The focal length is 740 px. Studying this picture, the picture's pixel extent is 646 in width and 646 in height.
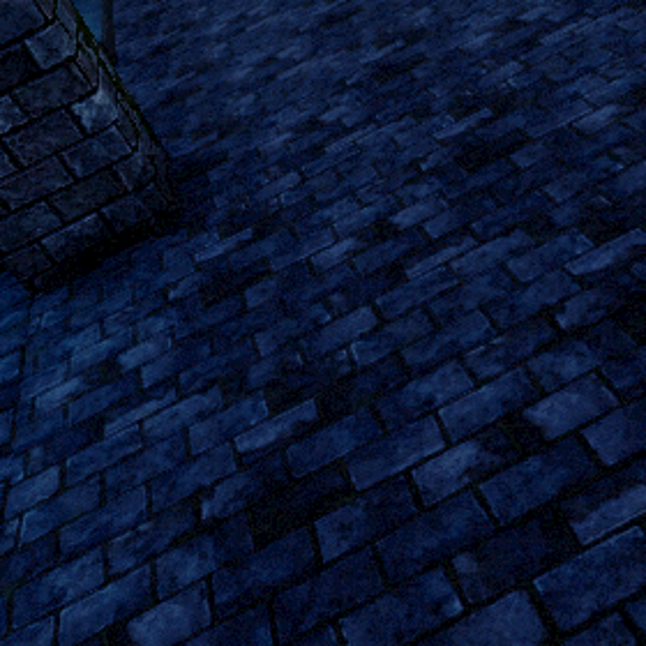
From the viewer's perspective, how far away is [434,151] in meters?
3.98

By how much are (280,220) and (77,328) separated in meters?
1.23

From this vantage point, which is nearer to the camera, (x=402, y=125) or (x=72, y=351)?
(x=72, y=351)

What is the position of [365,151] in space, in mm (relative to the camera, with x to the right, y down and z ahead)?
(269, -1013, 4291)

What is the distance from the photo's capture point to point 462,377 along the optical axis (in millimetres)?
2730

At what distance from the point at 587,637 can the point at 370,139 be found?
3.15 meters

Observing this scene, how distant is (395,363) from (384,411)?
24 centimetres

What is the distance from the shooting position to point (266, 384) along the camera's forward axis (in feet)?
10.4

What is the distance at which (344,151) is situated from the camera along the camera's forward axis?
439 cm

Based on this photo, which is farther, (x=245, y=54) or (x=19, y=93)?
(x=245, y=54)

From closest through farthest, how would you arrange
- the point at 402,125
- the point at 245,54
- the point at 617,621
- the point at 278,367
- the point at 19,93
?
the point at 617,621, the point at 278,367, the point at 19,93, the point at 402,125, the point at 245,54

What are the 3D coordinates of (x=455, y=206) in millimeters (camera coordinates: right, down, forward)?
(660, -572, 3530)

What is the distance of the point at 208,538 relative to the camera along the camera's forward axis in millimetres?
2699

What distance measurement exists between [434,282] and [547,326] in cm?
61

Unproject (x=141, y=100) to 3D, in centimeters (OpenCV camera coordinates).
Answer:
(-153, -194, 653)

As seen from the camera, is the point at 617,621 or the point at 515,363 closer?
the point at 617,621

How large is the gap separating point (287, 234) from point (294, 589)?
6.75 ft

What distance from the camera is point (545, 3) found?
4.78 metres

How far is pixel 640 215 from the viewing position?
2.95 meters

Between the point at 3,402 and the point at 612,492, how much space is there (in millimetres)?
3059

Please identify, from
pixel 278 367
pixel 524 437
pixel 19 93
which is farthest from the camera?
pixel 19 93

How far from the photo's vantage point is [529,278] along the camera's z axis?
2.96 metres

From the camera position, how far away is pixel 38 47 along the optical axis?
12.6 ft
